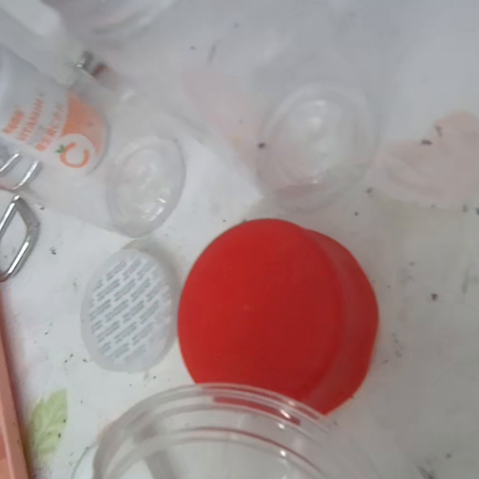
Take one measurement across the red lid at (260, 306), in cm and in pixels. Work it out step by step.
True size: about 7.0 cm
Edge pixels: (184, 288), (375, 334)
Apparent size = sqrt((375 - 184)^2 + (334 - 288)^2) = 196 px
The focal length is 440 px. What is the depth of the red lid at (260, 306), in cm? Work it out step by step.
Distance = focal length * true size / apparent size = 440 * 7.0 / 196 = 15.7 cm
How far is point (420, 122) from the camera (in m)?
0.161
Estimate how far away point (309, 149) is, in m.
0.182
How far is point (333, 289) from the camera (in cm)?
13.6
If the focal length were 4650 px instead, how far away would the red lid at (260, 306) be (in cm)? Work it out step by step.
Distance = focal length * true size / apparent size = 4650 * 7.0 / 196 = 166.1 cm
